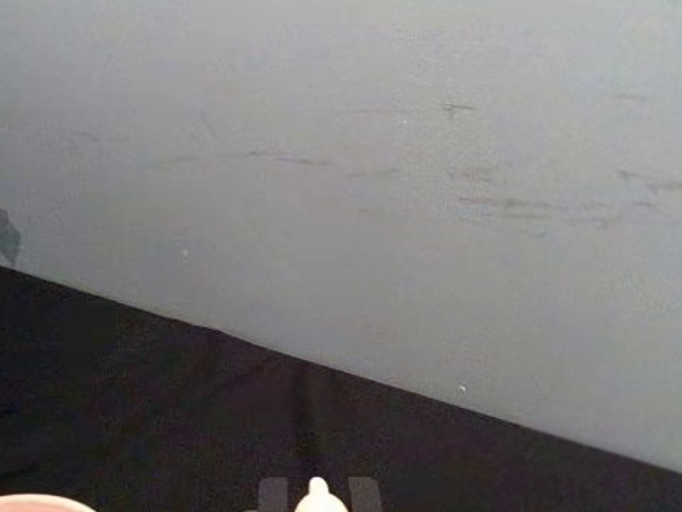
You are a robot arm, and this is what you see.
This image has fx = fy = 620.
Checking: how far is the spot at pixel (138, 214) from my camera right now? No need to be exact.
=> 62cm
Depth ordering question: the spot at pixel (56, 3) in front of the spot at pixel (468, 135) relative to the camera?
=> No
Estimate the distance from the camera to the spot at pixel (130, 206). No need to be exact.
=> 62cm
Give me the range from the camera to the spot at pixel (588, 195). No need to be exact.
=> 38cm
